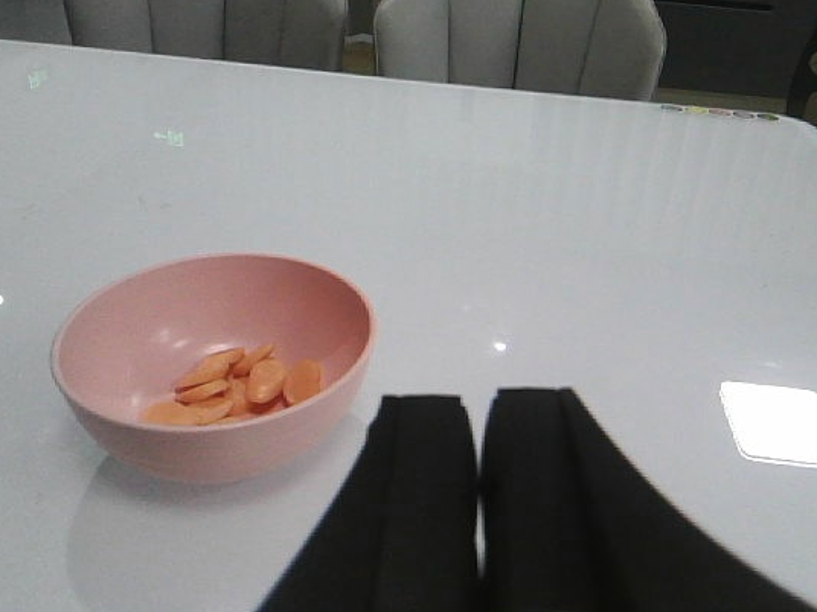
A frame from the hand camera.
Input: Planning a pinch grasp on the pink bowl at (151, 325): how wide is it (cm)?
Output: 12.4 centimeters
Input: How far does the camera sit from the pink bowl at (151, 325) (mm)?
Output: 375 millimeters
